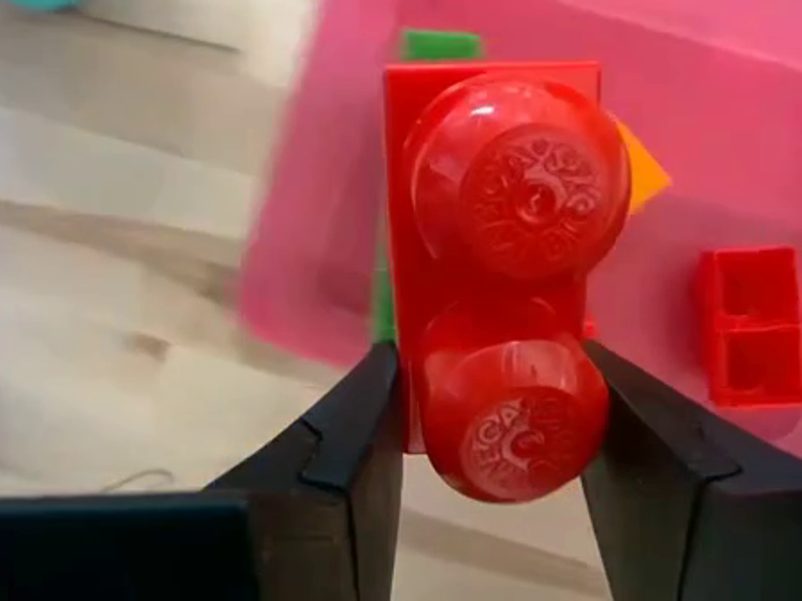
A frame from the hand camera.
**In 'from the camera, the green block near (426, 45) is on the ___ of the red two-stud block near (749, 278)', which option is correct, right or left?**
Left.

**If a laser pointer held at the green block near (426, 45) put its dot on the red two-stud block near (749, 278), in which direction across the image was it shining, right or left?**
Right.

